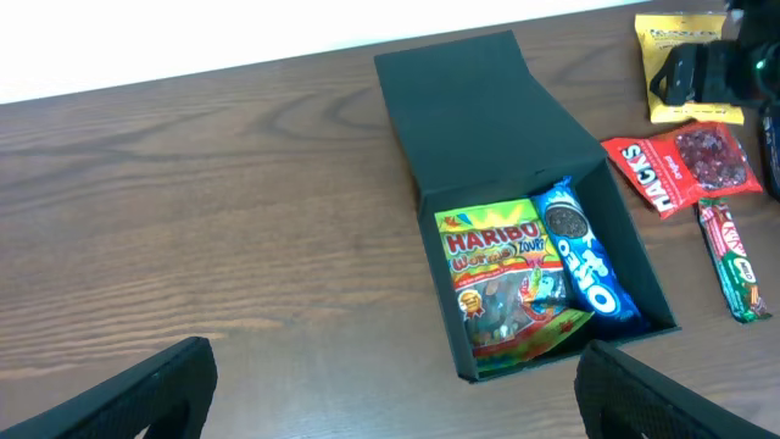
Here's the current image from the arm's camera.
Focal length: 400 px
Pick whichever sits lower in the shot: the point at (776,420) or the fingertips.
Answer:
The point at (776,420).
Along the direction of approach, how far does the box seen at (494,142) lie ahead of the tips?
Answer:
About 14 inches.
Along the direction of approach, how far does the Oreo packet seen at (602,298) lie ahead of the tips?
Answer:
About 10 inches.
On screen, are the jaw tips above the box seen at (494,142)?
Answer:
No.
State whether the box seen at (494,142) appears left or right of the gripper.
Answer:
Right.
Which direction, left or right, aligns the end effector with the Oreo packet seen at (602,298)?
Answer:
Right.
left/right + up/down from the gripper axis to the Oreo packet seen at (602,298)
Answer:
Right by 8 inches, then down by 7 inches.
